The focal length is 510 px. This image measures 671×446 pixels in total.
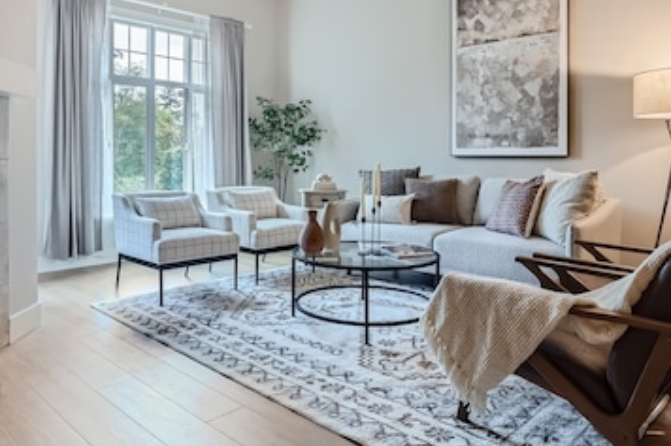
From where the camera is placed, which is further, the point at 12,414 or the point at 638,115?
the point at 638,115

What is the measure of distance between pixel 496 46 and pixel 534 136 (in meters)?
0.86

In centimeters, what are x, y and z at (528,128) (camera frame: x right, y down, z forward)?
(160, -82, 439)

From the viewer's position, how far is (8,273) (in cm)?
276

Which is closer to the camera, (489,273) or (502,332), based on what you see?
(502,332)

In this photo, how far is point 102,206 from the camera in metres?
4.67

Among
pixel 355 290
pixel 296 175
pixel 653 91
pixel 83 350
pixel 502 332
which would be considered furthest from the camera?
pixel 296 175

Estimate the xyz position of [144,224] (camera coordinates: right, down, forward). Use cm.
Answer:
(-138, 0, 358)

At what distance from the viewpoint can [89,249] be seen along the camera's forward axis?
4.50m

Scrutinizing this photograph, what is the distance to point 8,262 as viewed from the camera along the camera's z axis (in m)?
2.75

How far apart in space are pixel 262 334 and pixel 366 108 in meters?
3.20

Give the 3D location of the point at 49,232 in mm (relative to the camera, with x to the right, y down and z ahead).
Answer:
(-2506, 74, 4291)

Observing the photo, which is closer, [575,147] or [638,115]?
[638,115]

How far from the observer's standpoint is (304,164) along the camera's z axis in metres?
6.11

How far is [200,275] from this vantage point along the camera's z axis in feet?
14.6

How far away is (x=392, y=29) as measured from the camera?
5162mm

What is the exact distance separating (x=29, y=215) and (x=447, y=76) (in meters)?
3.72

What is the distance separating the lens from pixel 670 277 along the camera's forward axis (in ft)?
5.42

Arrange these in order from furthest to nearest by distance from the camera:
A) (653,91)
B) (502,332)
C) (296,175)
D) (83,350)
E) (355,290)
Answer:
(296,175)
(355,290)
(653,91)
(83,350)
(502,332)

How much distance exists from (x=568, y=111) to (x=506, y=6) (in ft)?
3.49

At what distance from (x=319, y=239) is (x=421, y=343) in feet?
2.76

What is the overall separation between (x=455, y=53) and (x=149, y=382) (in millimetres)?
3810

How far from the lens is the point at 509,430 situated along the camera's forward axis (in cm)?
214
